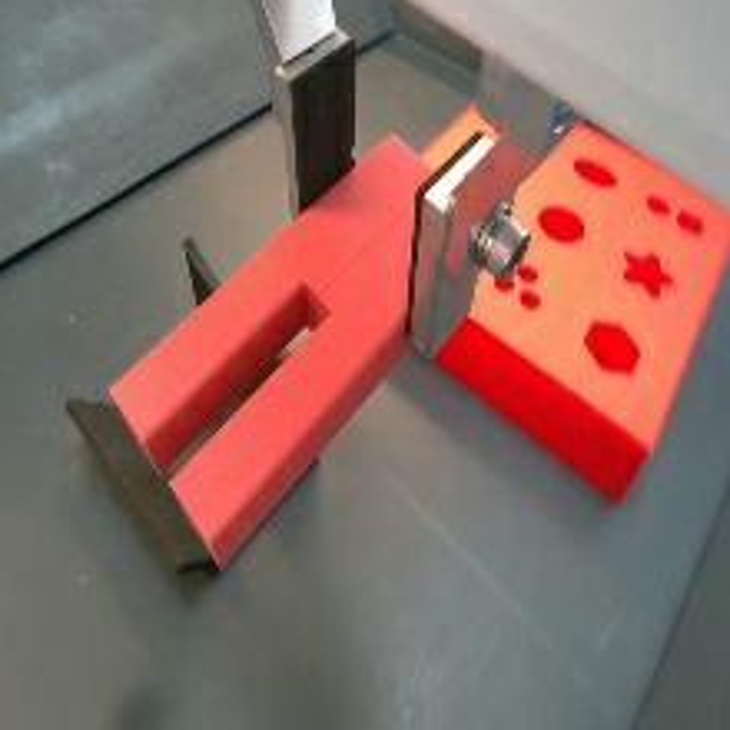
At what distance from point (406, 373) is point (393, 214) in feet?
0.778

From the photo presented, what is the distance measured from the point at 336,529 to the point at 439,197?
23.8 cm

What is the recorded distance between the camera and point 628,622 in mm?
302

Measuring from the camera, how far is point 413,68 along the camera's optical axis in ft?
2.035

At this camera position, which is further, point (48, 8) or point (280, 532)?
point (48, 8)

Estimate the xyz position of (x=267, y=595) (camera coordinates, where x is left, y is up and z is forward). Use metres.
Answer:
(0.057, -0.101, 0.300)

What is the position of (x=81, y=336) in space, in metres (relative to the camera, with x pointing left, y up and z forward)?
(0.218, 0.016, 0.391)

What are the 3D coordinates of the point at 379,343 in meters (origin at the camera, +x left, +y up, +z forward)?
(-0.004, 0.004, 0.136)

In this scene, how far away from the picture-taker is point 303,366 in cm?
13.3

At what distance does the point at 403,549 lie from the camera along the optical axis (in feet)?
1.044

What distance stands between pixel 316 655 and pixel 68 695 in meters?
0.132

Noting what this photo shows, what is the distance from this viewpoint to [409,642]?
0.955 feet

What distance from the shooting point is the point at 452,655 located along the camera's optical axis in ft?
0.946

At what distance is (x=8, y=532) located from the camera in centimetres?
31.1

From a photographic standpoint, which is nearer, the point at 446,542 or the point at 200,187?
the point at 446,542

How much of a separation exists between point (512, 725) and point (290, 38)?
0.874 ft

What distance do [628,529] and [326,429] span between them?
0.900 feet

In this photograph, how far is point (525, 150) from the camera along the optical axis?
0.112m

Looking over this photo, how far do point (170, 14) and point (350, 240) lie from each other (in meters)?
0.468

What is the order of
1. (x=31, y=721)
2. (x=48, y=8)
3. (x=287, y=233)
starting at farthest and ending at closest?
(x=48, y=8)
(x=31, y=721)
(x=287, y=233)

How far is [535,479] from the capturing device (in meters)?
0.347

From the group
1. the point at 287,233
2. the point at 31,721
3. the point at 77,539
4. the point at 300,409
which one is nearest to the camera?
the point at 300,409

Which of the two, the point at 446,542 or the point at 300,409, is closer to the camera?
the point at 300,409
